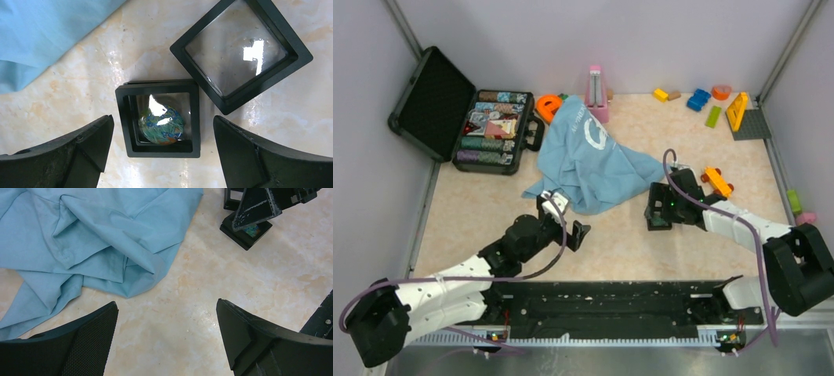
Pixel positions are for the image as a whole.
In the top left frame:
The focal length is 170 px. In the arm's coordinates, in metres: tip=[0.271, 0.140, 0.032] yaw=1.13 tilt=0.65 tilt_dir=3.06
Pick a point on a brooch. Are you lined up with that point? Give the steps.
Brooch: at (162, 125)
Where the gripper would land if it went straight down: (163, 117)
Error right in the image ~ -0.001 m
Error up in the image ~ -0.008 m
Image right, in the arm's axes = (cos(yaw), sin(yaw)) = (cos(1.13), sin(1.13)) = (0.427, 0.904)
Image up, in the arm's axes = (-sin(yaw), cos(yaw)) = (-0.904, 0.427)
Move = error right * image right + error up * image up = -0.001 * (0.427, 0.904) + (-0.008) * (-0.904, 0.427) = (0.007, -0.004) m
New position = tip + move = (0.271, 0.140) + (0.007, -0.004) = (0.278, 0.136) m
Length of the move = sqrt(0.007**2 + (-0.004)**2) = 0.008 m
Lined up (within 0.02 m)? 0.008 < 0.02, so yes
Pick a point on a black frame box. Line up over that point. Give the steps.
Black frame box: at (126, 117)
Where the gripper would land if it went straight down: (163, 117)
Error right in the image ~ -0.035 m
Error up in the image ~ -0.003 m
Image right, in the arm's axes = (cos(yaw), sin(yaw)) = (cos(1.13), sin(1.13)) = (0.427, 0.904)
Image up, in the arm's axes = (-sin(yaw), cos(yaw)) = (-0.904, 0.427)
Move = error right * image right + error up * image up = -0.035 * (0.427, 0.904) + (-0.003) * (-0.904, 0.427) = (-0.012, -0.033) m
New position = tip + move = (0.271, 0.140) + (-0.012, -0.033) = (0.259, 0.107) m
Length of the move = sqrt((-0.012)**2 + (-0.033)**2) = 0.035 m
Lined up to begin with (within 0.02 m)? 0.035 >= 0.02, so no
